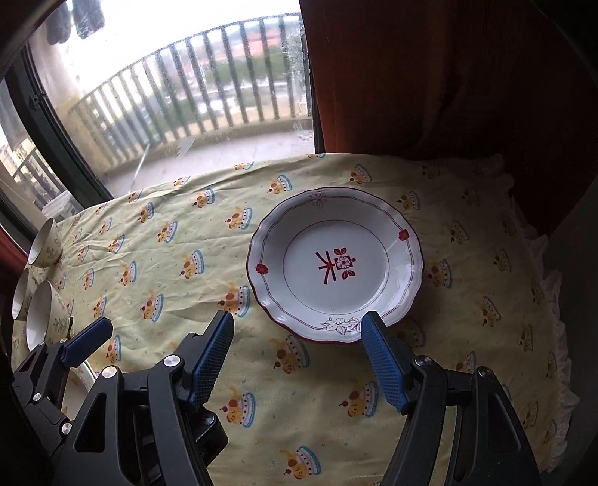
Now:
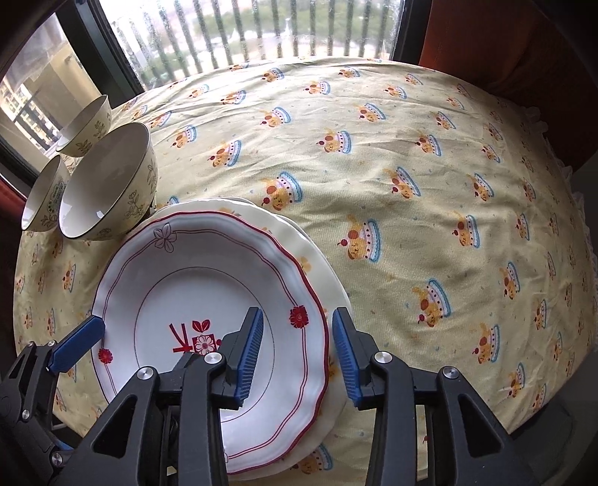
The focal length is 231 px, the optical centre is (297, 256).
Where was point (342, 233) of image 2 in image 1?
hidden
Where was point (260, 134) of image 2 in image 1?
[116, 293]
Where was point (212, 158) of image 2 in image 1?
[94, 309]
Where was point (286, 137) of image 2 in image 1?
[127, 299]
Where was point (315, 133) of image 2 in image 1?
[143, 296]
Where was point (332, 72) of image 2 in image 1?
[189, 203]
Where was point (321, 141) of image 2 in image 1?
[144, 306]
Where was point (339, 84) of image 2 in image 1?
[186, 222]
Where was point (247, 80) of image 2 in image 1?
[130, 220]
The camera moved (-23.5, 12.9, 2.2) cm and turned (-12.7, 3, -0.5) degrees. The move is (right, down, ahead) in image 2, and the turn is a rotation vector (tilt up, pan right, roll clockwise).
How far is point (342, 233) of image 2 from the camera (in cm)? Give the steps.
Same point in image 1: hidden, so can't triangulate
Estimated depth ≈ 18.5 cm
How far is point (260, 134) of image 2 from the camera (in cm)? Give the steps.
Same point in image 1: (116, 293)
Lens distortion: too large to triangulate
Estimated depth ≈ 22.4 cm
